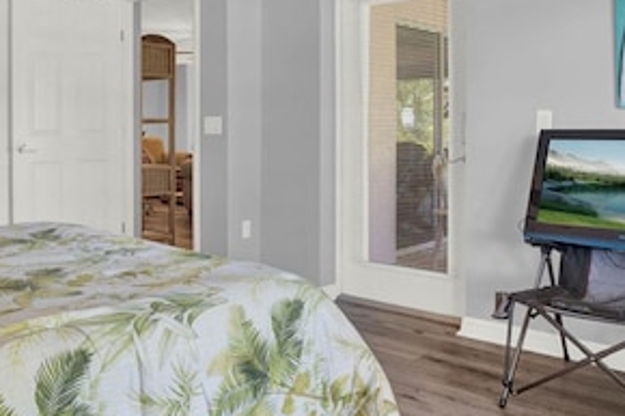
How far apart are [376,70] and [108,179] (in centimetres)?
213

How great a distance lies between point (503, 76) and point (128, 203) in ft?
9.57

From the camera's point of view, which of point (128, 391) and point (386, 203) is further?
point (386, 203)

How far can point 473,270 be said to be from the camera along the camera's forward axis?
3.79 m

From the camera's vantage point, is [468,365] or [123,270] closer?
[123,270]

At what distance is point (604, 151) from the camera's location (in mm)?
3116

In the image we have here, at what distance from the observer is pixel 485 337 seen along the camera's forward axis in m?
3.76

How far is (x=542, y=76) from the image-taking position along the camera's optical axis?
348 cm

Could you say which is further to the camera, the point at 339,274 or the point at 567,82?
the point at 339,274

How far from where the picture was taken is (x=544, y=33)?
3451 mm

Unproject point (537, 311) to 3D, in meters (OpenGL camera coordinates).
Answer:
(0.84, -0.38, -2.81)

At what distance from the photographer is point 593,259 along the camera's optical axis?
315cm

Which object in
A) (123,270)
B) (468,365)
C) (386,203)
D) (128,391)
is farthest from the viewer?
(386,203)

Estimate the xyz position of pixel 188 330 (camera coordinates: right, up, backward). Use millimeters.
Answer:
(-290, -279, -1575)

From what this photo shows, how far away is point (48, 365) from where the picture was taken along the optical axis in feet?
4.29

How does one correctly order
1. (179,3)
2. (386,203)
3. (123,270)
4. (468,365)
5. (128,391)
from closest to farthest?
1. (128,391)
2. (123,270)
3. (468,365)
4. (386,203)
5. (179,3)

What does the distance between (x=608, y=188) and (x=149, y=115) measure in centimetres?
870

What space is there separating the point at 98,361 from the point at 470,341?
2.69 meters

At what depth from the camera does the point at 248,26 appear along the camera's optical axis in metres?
4.50

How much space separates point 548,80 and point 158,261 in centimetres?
226

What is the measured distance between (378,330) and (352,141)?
1250 mm

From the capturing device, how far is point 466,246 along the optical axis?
3.83m

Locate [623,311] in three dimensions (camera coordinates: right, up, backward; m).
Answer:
(1.12, -0.36, -2.73)
